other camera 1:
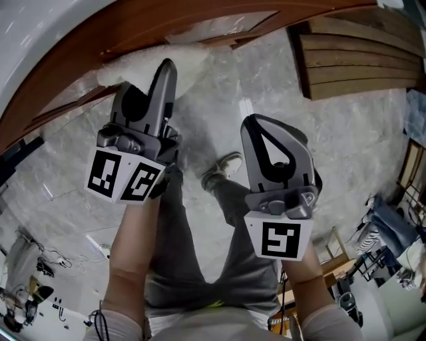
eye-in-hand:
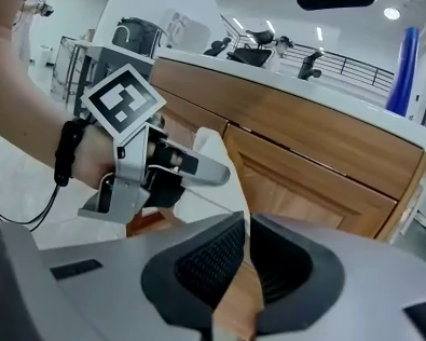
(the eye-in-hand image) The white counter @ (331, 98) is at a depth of 17.1 cm.
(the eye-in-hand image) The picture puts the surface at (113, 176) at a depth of 15.3 cm.
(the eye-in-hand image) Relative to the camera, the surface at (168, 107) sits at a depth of 38.1 cm.
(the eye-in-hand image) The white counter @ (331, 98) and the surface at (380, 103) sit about 669.3 cm from each other.
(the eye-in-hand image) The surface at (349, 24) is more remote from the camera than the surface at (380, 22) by 90.3 cm.
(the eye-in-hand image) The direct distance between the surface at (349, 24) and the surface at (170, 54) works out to 728.2 cm.
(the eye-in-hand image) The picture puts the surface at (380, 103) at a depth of 344.4 cm.
